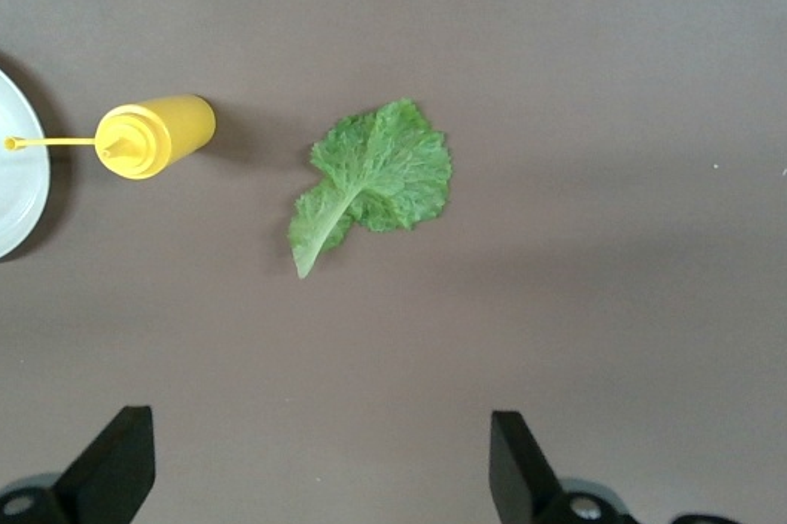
Operator: what sideways move puts the gripper in line with the leaf located at (383, 160)?
(A) left 2.9cm
(B) right 2.9cm
Robot: B
Operator: how much further forward from the fingertips to the leaf located at (383, 160)
(A) 150.1cm
(B) 34.1cm
(C) 91.5cm
(D) 55.8cm
Robot: B
